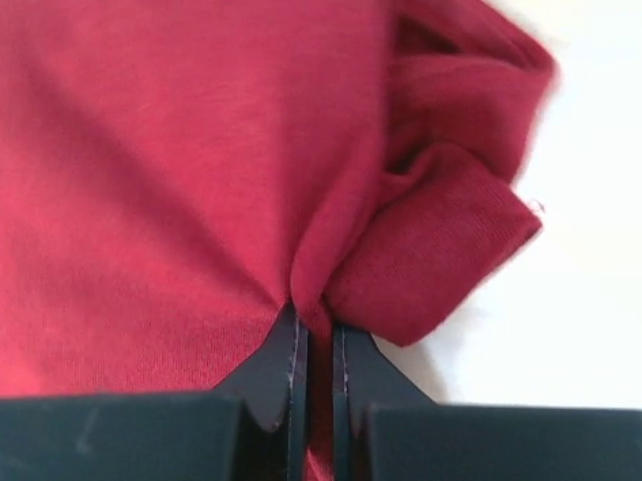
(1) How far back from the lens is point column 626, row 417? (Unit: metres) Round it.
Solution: 0.03
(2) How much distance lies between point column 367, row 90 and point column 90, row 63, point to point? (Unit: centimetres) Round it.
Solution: 7
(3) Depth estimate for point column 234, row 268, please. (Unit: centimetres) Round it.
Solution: 13
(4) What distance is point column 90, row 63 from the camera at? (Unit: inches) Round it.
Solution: 5
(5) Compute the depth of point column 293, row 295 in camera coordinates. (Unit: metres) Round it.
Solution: 0.12
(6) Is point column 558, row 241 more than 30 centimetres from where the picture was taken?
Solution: no
